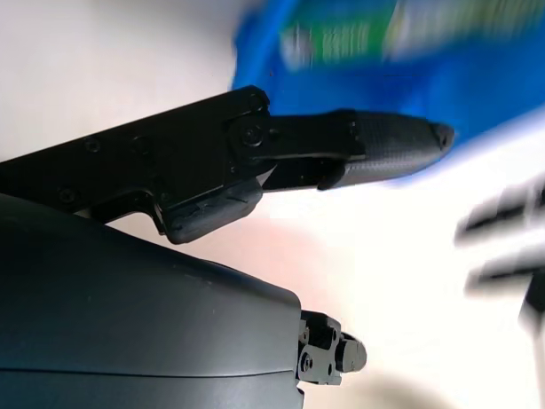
Camera distance of the spot at pixel (237,42)?
Answer: Close to 10.4 inches.
Range to the spot at pixel (288,87)?
Answer: About 11.0 inches from the camera.
Work out how far the spot at pixel (320,99) is from the camera's viewpoint.
Answer: Roughly 11.4 inches.
